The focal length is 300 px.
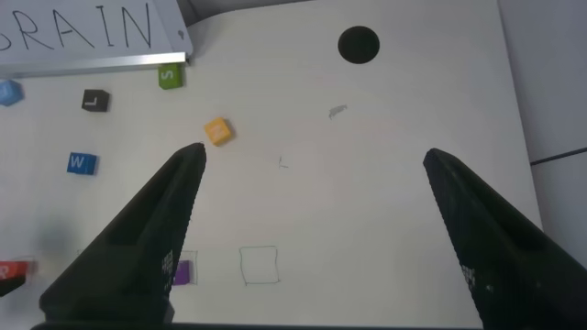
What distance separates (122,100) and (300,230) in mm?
328

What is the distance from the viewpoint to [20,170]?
444 millimetres

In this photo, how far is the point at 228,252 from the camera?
39.9cm

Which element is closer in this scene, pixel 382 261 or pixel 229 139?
pixel 382 261

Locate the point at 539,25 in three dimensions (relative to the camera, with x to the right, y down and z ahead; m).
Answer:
(0.302, -0.174, 0.358)

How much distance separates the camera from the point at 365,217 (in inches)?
15.37

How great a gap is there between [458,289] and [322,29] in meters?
0.394

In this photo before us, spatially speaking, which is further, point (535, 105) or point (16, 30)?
point (16, 30)

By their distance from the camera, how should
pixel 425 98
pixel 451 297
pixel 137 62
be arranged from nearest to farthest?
pixel 451 297 < pixel 425 98 < pixel 137 62

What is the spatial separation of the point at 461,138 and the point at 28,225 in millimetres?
624

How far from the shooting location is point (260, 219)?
40.2 cm

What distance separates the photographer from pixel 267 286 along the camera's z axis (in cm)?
38.8

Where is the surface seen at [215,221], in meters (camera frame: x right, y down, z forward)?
(-0.103, 0.072, 0.407)

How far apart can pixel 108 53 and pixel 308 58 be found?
0.295 metres

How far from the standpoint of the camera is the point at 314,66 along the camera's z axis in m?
0.427

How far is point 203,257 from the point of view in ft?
1.314

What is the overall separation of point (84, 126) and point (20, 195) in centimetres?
13.9

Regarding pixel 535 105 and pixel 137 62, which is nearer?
pixel 535 105

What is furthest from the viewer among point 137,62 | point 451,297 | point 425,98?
point 137,62

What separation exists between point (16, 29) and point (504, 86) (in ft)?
2.230

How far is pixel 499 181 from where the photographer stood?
38.3 centimetres

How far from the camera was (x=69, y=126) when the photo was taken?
448mm

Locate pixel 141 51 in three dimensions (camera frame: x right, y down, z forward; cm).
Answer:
(-21.9, -17.1, 43.2)
